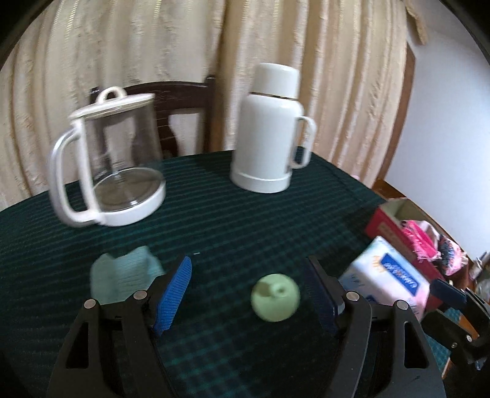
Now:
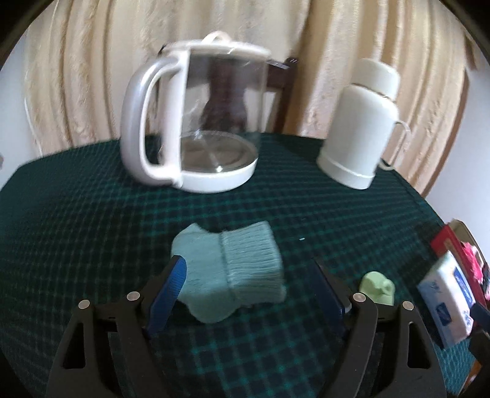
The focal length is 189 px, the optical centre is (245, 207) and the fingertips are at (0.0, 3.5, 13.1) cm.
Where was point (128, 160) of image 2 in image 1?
[57, 211]
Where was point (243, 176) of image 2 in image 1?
[152, 204]
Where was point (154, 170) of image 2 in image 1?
[78, 215]
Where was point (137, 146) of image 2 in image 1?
[60, 200]
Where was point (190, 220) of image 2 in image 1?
[107, 251]
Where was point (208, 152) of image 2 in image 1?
[124, 189]
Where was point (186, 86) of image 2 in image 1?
[87, 146]
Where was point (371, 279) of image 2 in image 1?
[267, 283]
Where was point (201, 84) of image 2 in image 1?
[103, 138]
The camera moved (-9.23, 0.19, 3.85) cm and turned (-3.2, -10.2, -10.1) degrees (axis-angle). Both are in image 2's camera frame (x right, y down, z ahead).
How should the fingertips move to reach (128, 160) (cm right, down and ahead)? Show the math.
In image 1: (57, 211)
Lens distortion: too large to triangulate
Depth ~ 14.6 cm
Right of the camera ~ -10.8 cm
Down from the camera ~ -4.3 cm
Offset = (right, down, depth) - fingertips = (-10.8, -4.3, 14.6) - (0.0, 3.5, 13.1) = (-10.8, -7.8, 1.5) cm
Would closing now pinch that exact spot? no
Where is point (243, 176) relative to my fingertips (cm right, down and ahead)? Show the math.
In image 1: (152, 204)
Lens distortion: too large to triangulate
Depth ~ 25.1 cm
Right of the camera = (x - centre x) * depth / focal length = (243 - 245) * 25.1 / 189 = -0.3 cm
Down from the camera = (y - centre y) * depth / focal length = (176 - 207) * 25.1 / 189 = -4.1 cm
Offset = (right, down, depth) - fingertips = (-0.3, -4.1, 25.1) - (0.0, 3.5, 13.1) = (-0.3, -7.6, 12.0) cm
Would closing now pinch that exact spot? no
